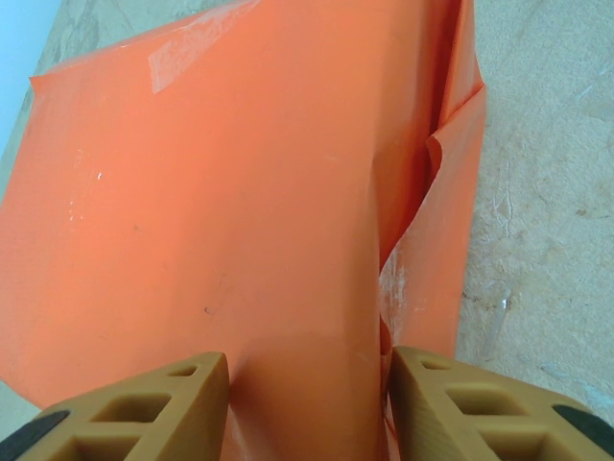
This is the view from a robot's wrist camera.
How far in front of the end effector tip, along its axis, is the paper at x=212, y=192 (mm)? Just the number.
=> 29
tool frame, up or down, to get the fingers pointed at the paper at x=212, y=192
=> up
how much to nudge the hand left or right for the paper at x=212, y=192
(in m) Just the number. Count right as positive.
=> -0.026
